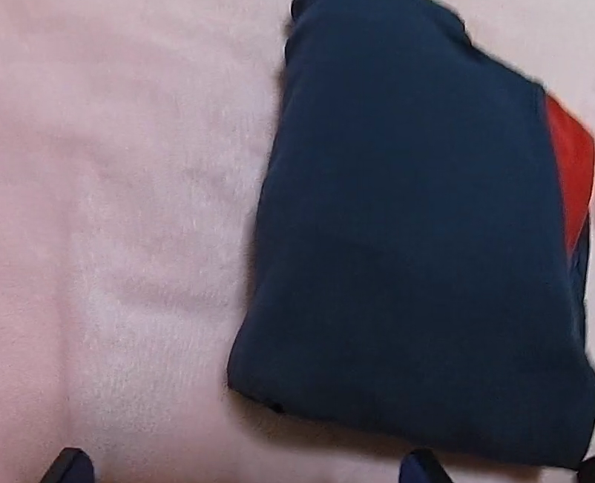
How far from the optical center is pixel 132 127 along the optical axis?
19.4 cm

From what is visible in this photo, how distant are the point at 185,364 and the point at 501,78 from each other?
19.9 centimetres

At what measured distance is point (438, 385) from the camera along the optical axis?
0.496 feet

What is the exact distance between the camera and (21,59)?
0.199m

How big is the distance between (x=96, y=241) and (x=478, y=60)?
197mm

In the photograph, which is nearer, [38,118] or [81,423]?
[81,423]

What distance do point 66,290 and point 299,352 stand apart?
0.094m

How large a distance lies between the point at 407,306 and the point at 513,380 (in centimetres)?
5.3

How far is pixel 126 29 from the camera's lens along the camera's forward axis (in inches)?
8.44

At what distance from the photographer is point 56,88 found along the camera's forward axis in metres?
0.196

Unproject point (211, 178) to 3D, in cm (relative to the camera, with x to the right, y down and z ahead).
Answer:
(-3.6, -2.7, 19.2)

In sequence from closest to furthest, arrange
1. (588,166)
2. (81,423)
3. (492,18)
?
(81,423) → (588,166) → (492,18)

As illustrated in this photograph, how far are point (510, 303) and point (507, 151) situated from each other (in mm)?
68

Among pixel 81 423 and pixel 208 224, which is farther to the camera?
pixel 208 224

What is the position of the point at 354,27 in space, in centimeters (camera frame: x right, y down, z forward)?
(2.8, -10.0, 19.6)

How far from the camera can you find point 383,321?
153 millimetres

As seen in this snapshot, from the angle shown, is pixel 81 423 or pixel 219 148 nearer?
pixel 81 423

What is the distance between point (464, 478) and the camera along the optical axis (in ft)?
0.554

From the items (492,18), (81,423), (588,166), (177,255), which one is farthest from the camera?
(492,18)

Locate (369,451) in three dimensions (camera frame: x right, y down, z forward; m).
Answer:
(0.030, 0.081, 0.166)

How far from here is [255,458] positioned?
15.7cm

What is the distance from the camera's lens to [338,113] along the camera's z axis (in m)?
0.177
